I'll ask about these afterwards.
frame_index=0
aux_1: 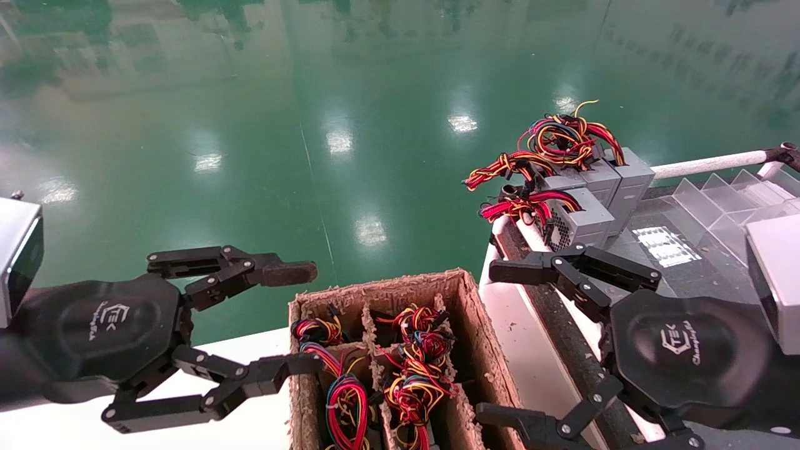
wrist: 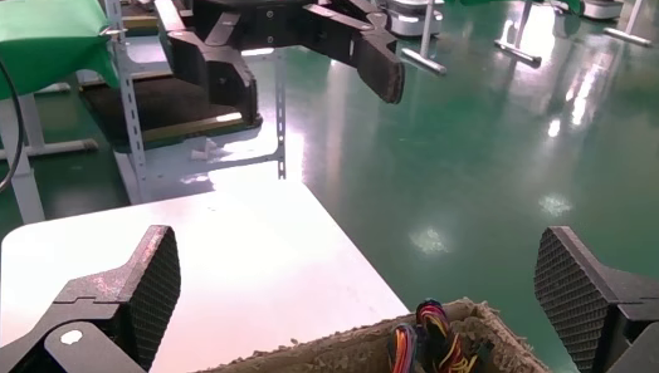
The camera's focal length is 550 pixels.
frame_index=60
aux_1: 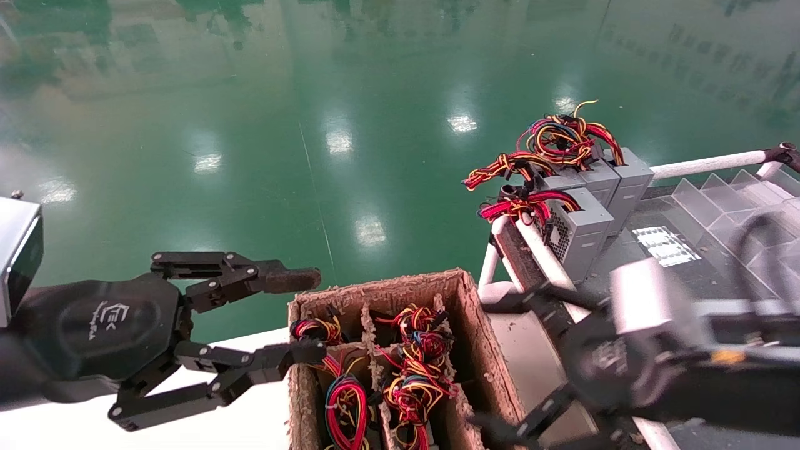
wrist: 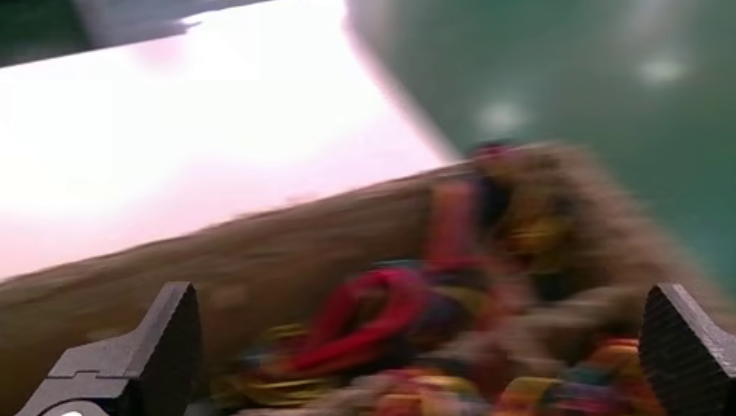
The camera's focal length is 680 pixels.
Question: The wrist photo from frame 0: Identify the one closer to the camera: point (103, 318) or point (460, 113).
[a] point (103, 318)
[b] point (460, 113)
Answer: a

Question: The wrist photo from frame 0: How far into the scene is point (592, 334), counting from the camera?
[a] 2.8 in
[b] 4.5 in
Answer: b

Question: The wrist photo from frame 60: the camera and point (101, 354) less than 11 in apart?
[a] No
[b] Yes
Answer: b

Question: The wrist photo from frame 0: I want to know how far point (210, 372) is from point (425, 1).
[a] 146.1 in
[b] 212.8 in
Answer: a

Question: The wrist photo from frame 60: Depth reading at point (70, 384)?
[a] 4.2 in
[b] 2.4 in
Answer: a

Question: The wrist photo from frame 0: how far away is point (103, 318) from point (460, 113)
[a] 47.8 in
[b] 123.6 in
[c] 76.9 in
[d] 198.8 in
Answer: b

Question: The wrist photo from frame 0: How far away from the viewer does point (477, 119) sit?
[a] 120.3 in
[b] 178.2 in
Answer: a

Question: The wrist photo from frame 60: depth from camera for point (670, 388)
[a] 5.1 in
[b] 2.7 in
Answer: a

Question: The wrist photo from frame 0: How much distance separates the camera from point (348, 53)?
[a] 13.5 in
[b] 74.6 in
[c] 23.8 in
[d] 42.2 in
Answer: a

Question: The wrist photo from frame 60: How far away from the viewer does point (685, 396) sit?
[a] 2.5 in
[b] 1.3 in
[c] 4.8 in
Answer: c

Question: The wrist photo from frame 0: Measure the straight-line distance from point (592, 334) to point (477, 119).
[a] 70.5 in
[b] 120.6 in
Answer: b

